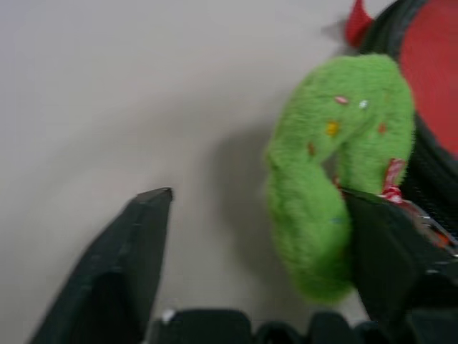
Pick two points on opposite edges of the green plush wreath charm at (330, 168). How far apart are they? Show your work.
Physical size ≈ 7.7 cm
Endpoints: (287, 268), (380, 55)
Size in the image = sqrt((380 - 287)^2 + (268 - 55)^2) = 232 px
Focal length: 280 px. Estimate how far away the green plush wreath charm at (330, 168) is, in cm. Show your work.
Depth = focal length * physical size / size in the image = 280 * 7.7 / 232 = 9.3 cm
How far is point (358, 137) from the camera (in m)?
0.097
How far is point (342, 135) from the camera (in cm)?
8.9
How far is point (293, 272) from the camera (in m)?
0.087
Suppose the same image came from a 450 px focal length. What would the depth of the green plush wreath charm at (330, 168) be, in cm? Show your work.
Depth = focal length * physical size / size in the image = 450 * 7.7 / 232 = 14.9 cm
